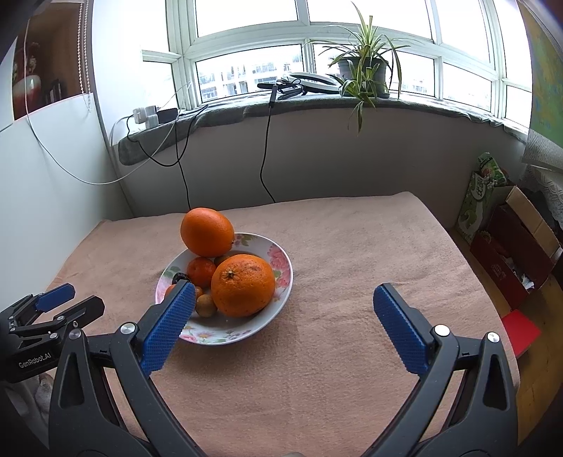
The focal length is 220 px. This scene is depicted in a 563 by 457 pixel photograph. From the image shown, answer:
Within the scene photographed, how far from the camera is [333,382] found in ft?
0.521

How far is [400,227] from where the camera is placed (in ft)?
1.084

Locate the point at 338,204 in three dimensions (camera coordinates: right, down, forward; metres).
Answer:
(0.107, -0.034, 0.408)

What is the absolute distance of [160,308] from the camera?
0.079 meters

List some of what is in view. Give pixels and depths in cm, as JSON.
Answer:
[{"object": "potted spider plant", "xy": [362, 70], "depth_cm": 36.6}, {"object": "windowsill", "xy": [316, 105], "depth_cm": 44.8}]

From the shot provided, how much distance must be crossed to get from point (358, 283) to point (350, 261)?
4.0 cm

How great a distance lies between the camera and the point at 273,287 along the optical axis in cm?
22.0

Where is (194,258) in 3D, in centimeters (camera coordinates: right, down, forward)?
(-13.0, 5.4, 29.6)

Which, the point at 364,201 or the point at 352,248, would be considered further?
the point at 364,201

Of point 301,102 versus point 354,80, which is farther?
point 301,102

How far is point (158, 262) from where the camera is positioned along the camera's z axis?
1.076 ft

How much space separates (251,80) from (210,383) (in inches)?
53.23

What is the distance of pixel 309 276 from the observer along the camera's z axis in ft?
0.906

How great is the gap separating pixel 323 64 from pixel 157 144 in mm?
1023

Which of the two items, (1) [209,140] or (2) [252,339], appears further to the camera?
(1) [209,140]

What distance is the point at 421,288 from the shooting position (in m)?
0.228

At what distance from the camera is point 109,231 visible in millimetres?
428

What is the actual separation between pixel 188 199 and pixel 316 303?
0.483 meters
